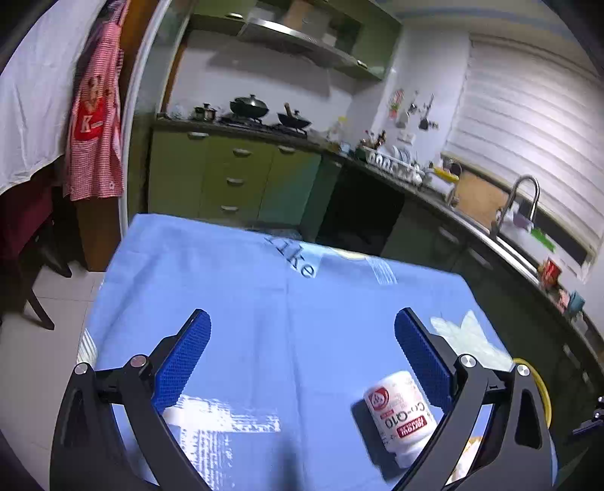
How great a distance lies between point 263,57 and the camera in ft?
4.968

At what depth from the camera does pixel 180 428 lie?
11.5 centimetres

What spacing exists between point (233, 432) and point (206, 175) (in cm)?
160.9

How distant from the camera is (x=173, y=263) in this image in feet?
0.833

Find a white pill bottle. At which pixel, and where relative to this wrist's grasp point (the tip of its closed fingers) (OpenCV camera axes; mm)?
(400, 416), offset (80, 97, 8)

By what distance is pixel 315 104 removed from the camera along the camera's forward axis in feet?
6.516

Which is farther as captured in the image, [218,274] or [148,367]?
[218,274]

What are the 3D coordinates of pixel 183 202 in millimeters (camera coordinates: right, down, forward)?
(-836, -346, 1500)

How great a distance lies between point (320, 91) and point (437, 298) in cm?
228.0

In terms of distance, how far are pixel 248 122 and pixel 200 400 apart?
186.0 centimetres

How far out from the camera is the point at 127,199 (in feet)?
2.977

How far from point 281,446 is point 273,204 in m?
1.787

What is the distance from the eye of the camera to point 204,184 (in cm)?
149.9

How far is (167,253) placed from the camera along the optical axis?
10.31 inches

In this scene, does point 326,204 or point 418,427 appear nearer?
point 418,427

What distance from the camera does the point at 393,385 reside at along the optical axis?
6.29 inches

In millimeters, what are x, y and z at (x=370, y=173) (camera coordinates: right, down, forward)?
(435, -472, 1332)

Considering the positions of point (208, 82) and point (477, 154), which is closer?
point (477, 154)
